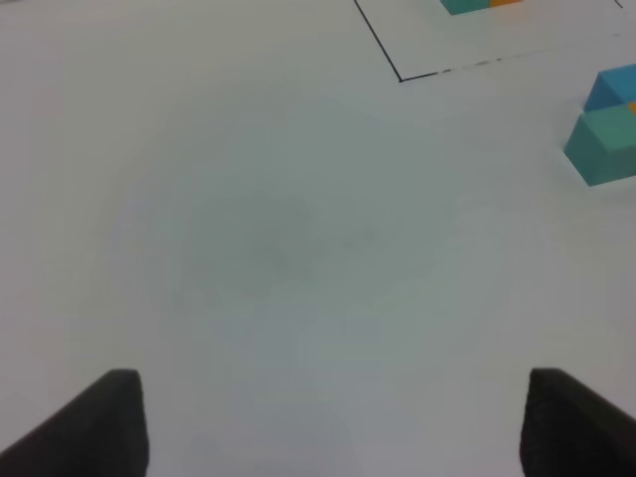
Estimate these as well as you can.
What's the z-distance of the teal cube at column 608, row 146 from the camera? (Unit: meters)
approx. 0.364m
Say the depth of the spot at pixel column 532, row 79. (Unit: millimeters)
approx. 450mm
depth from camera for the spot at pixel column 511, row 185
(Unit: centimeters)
approx. 39.2cm
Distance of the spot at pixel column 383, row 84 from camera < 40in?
yes
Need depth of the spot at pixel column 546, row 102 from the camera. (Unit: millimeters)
approx. 435mm
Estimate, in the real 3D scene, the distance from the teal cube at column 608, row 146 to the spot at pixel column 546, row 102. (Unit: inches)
approx. 3.3in
